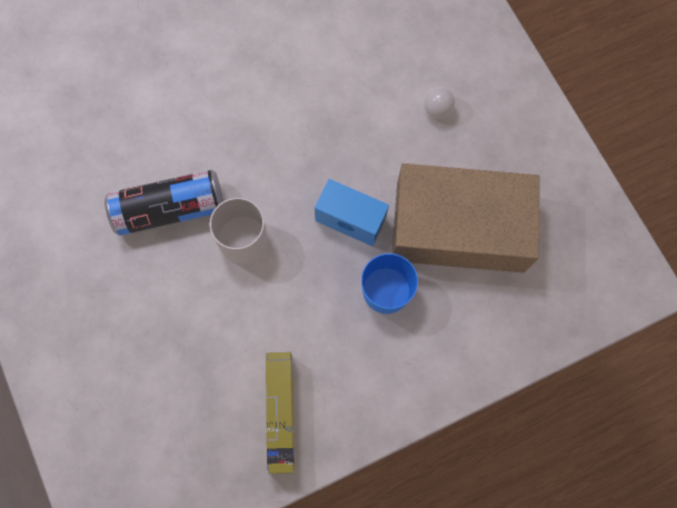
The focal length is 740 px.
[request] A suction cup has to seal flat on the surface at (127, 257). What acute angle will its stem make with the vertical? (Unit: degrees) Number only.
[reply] 0
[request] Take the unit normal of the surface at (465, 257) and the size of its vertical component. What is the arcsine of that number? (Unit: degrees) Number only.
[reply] 1
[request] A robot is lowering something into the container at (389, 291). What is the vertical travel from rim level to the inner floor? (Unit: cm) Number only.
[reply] 4.7
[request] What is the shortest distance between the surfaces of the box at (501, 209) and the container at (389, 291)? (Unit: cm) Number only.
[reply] 0.5
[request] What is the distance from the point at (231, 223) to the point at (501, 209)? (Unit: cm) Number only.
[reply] 32.4
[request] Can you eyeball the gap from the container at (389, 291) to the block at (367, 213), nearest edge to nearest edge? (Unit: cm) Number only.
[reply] 2.5
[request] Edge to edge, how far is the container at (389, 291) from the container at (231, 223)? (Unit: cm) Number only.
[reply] 12.3
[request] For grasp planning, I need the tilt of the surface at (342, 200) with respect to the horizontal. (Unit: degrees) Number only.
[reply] 0
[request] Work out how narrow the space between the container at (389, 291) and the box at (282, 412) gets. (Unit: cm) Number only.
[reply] 10.6
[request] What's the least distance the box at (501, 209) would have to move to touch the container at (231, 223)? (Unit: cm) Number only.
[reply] 15.2
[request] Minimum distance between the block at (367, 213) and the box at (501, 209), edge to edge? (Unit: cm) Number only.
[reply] 1.0
